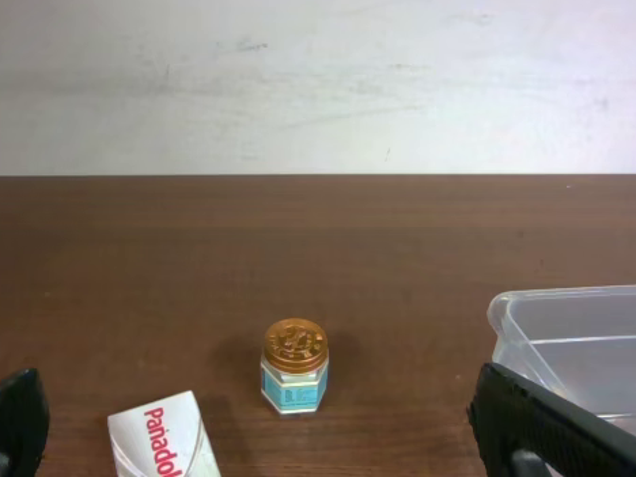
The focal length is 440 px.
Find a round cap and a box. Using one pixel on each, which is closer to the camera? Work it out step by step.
Round cap: pixel (296, 343), depth: about 26.8 cm
Box: pixel (161, 445), depth: about 23.3 cm
Compare the depths: 23.3 < 26.8
Answer: box
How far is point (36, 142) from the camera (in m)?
0.619
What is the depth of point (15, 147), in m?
0.623
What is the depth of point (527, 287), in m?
0.396
